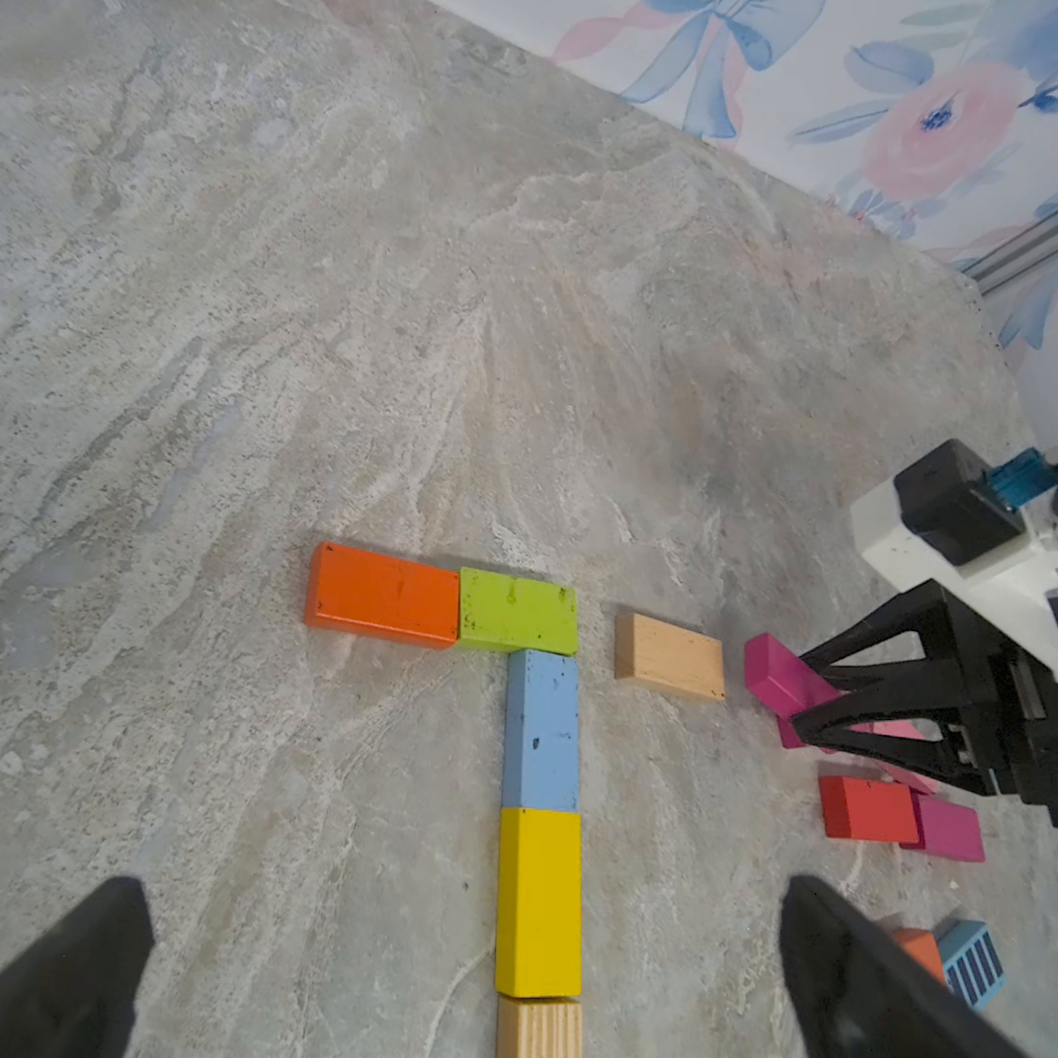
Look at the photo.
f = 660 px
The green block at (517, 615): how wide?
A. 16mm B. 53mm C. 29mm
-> C
